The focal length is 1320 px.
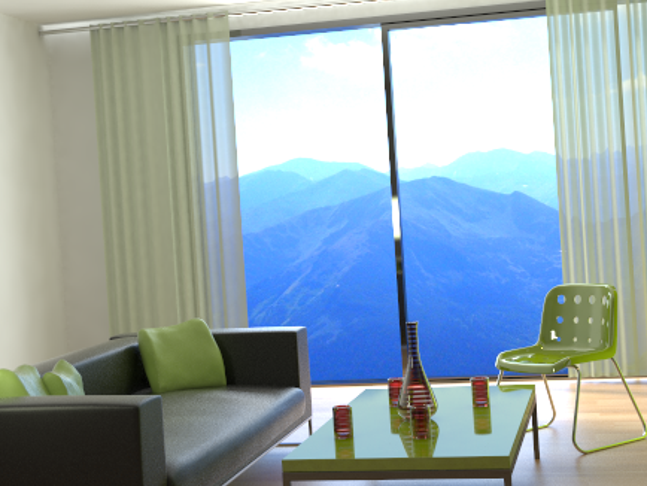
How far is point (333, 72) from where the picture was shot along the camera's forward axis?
1505cm

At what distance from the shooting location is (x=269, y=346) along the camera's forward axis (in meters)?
6.70

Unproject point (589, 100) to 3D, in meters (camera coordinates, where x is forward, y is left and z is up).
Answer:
(8.49, -1.70, 0.91)

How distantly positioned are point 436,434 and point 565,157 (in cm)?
385

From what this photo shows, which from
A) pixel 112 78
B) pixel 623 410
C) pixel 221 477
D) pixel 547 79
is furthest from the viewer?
pixel 547 79

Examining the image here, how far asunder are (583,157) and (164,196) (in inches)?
111

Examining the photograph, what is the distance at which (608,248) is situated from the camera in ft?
27.9

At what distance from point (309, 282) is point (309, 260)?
255mm

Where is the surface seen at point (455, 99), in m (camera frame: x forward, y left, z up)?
(14.95, -1.49, 1.63)

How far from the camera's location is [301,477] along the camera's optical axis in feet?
15.5

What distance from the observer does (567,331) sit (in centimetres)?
681

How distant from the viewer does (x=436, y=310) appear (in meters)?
15.1

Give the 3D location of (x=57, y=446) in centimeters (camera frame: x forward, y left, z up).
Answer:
(446, 90, -69)

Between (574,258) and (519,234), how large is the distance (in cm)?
639

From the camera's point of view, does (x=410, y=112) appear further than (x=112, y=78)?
Yes

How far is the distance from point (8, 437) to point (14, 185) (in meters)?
4.45

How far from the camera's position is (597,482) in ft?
18.5

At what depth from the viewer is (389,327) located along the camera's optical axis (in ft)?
49.6

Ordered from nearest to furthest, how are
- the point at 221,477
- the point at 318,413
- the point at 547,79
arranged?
the point at 221,477, the point at 318,413, the point at 547,79

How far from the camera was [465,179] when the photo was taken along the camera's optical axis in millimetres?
14967

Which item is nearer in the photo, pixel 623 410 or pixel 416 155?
pixel 623 410

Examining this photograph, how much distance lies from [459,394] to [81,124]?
170 inches
